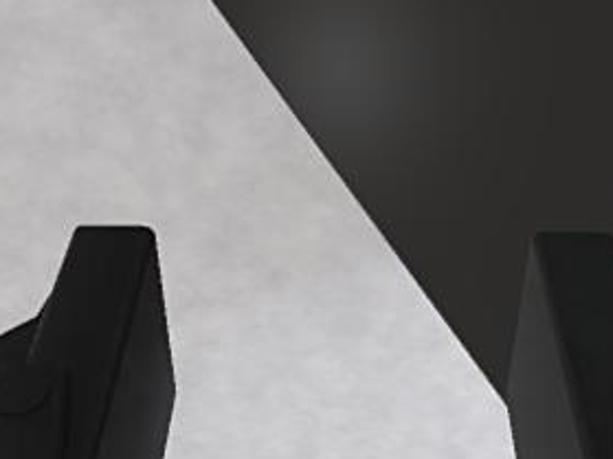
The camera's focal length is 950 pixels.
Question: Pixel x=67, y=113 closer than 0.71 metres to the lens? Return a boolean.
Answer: False

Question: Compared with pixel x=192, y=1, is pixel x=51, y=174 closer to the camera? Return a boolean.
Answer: False

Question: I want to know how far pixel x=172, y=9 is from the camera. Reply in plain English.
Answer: In this image, the depth of pixel x=172, y=9 is roughly 1.26 metres.

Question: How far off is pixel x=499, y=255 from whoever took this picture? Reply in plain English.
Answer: Along the camera's viewing axis, pixel x=499, y=255 is 0.39 metres out.

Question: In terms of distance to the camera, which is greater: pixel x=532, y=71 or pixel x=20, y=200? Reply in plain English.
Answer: From the camera's viewpoint, the farther of pixel x=532, y=71 and pixel x=20, y=200 is pixel x=20, y=200.

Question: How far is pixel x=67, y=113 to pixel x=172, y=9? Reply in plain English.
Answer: The segment joining pixel x=67, y=113 and pixel x=172, y=9 has a length of 0.24 metres.

